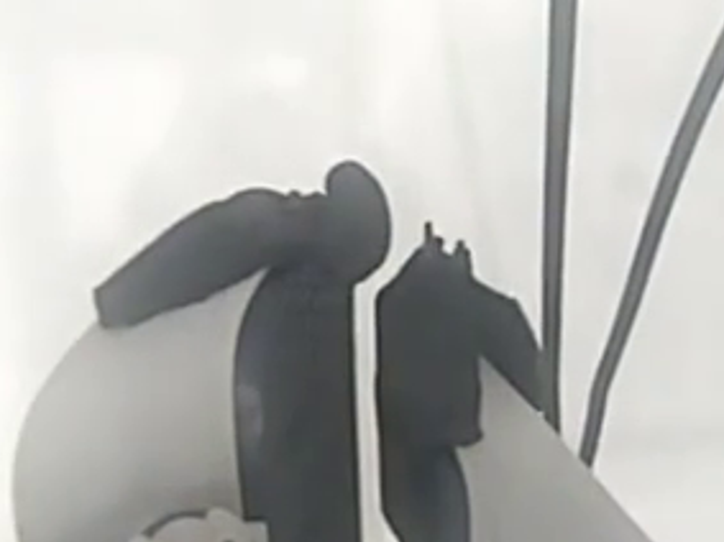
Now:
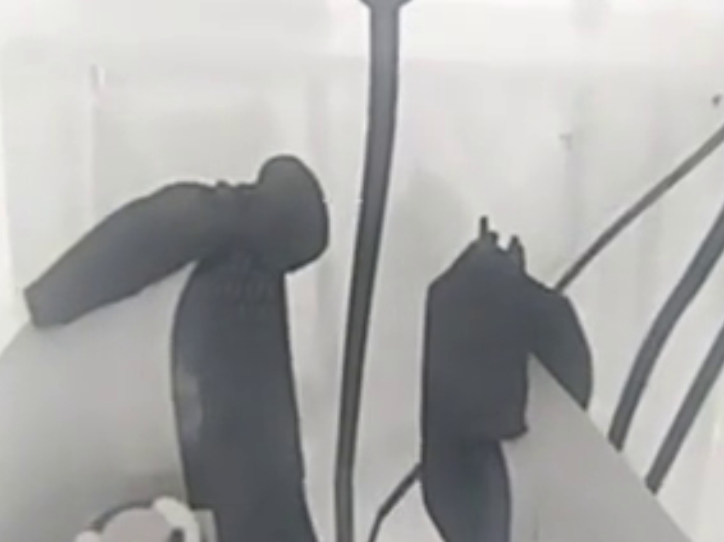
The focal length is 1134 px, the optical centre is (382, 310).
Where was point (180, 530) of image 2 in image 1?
moved
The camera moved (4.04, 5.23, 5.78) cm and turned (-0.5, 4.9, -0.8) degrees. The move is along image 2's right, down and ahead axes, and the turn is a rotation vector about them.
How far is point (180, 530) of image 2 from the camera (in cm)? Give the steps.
In image 1: it moved, so can't triangulate
Depth by eye ≈ 9.4 cm
